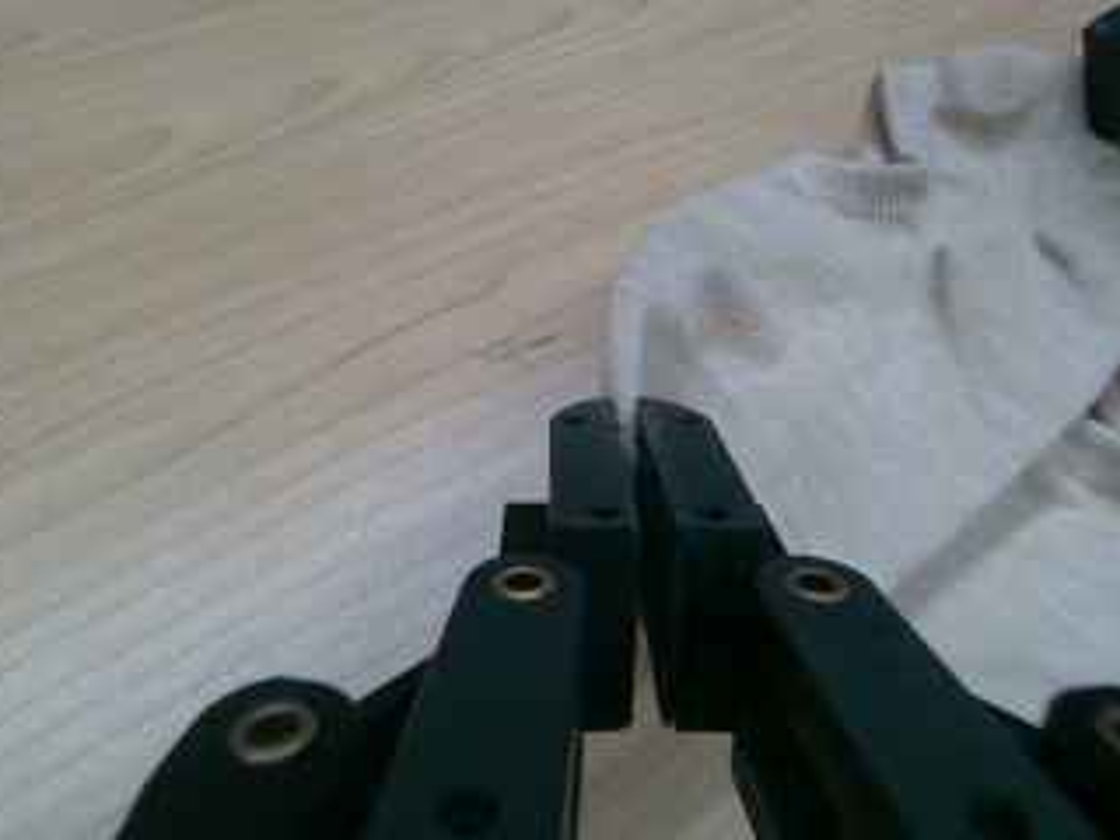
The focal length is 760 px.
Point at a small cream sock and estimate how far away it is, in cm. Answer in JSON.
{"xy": [887, 306], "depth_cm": 16.9}
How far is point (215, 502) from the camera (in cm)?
14.3
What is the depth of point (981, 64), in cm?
18.3
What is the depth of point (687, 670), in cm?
7.9
